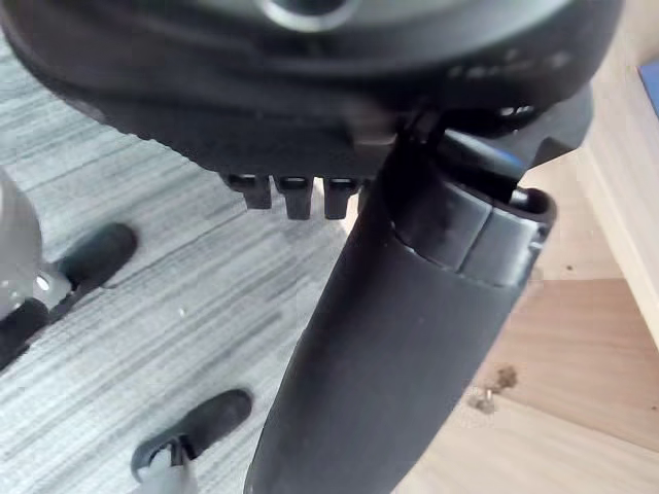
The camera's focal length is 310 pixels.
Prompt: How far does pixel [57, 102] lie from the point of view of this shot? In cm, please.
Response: approximately 49.3 cm

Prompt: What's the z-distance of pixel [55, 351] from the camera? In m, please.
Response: approximately 0.470 m

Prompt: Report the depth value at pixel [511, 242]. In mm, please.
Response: approximately 45 mm

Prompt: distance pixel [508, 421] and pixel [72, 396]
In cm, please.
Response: approximately 68.9 cm

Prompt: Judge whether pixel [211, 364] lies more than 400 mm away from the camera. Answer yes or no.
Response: yes

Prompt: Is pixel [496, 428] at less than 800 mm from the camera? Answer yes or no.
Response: yes

